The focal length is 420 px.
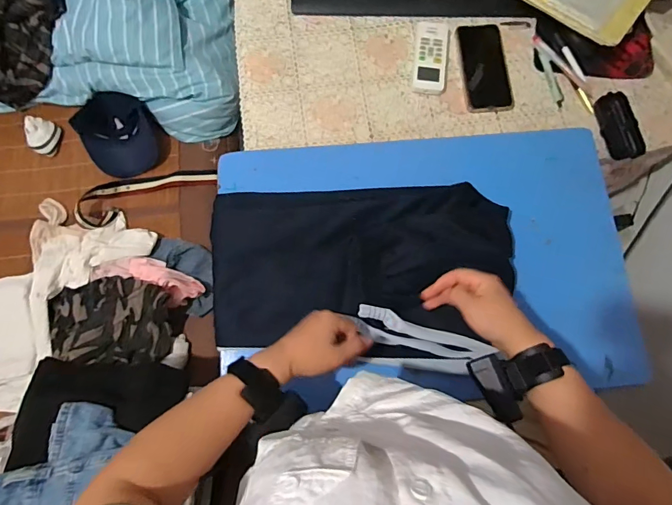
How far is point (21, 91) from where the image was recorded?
3.341 feet

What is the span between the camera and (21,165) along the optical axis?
3.455 ft

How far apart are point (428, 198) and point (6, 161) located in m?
1.07

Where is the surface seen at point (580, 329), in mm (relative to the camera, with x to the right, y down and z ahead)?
(354, 112, 605)

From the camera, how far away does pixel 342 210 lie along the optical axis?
61.1 cm

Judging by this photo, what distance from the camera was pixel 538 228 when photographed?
0.65 meters

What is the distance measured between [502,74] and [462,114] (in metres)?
0.11

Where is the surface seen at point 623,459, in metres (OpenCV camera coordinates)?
(0.246, 0.177, 0.358)

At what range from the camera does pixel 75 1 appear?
3.202 feet

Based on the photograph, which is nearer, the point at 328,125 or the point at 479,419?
the point at 479,419

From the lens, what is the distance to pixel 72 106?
42.12 inches

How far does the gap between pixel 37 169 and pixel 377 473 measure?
1.17 meters

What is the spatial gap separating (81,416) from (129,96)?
772mm

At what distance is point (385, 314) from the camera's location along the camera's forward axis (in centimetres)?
54.3

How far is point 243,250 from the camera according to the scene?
0.63m

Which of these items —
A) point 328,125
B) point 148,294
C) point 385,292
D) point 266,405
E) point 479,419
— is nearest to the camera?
point 479,419

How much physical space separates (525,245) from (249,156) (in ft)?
1.48

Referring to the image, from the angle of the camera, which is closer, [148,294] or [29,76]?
[148,294]

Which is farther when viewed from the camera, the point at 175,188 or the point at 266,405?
the point at 175,188

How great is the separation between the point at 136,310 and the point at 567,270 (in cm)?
81.6

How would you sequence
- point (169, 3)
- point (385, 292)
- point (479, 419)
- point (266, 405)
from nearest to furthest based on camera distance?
point (479, 419)
point (266, 405)
point (385, 292)
point (169, 3)

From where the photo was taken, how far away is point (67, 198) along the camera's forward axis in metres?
1.02

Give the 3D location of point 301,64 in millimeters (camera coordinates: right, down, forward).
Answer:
(-61, -328, 726)
